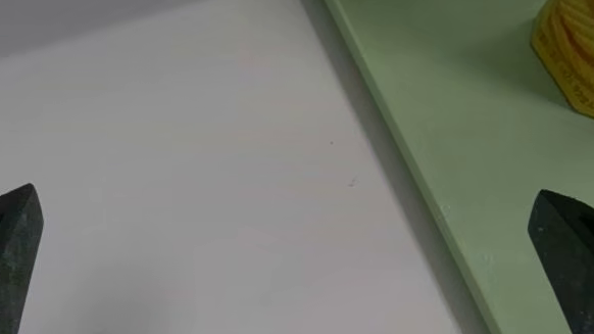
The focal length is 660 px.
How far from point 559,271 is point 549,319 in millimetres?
166

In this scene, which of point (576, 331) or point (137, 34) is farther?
point (137, 34)

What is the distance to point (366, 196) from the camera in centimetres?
28.2

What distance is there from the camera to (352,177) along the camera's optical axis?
0.284 meters

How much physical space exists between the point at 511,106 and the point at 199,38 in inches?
5.67

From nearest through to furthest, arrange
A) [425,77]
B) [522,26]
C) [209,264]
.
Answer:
[209,264] < [425,77] < [522,26]

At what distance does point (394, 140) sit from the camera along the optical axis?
0.296 metres

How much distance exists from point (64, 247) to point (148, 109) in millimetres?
70

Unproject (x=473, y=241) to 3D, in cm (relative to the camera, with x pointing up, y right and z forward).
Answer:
(-3.1, 7.2, 27.9)

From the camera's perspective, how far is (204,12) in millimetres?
307

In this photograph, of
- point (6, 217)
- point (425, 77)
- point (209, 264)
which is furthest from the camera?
point (425, 77)

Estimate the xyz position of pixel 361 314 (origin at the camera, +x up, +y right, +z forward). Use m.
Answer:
(-0.058, 0.025, 0.260)

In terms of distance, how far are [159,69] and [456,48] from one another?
0.449ft

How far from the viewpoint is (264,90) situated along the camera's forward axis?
0.968 feet

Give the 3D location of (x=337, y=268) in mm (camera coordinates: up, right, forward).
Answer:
(-41, 16, 266)

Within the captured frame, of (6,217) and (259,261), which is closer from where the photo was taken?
(6,217)

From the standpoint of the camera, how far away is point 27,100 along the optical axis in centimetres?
27.5

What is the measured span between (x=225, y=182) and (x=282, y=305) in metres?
0.057

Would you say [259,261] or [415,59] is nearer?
[259,261]

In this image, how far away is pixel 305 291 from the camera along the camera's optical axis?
0.260 metres

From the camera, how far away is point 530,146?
30.3 centimetres

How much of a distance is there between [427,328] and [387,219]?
4.7cm

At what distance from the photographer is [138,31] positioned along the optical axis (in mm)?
298
